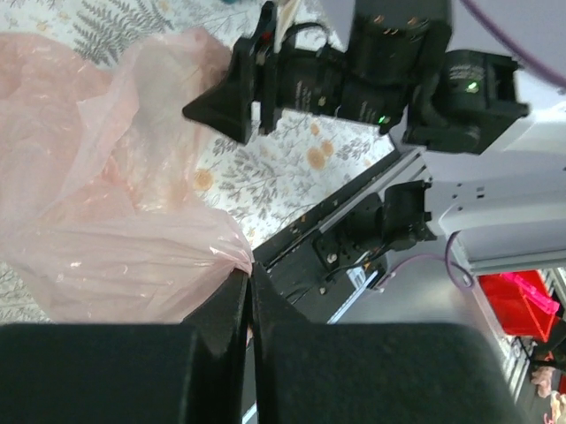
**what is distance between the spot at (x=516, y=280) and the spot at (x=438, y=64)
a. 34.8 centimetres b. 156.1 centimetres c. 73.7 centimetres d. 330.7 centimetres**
c. 73.7 centimetres

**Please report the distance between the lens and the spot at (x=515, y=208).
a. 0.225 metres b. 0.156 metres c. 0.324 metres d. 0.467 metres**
d. 0.467 metres

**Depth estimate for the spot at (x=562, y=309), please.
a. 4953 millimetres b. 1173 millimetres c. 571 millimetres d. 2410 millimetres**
b. 1173 millimetres

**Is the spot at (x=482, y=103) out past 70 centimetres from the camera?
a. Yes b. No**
b. No

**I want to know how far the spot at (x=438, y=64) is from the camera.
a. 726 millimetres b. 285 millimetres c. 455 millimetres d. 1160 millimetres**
b. 285 millimetres

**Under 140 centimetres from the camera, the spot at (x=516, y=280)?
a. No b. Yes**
b. Yes

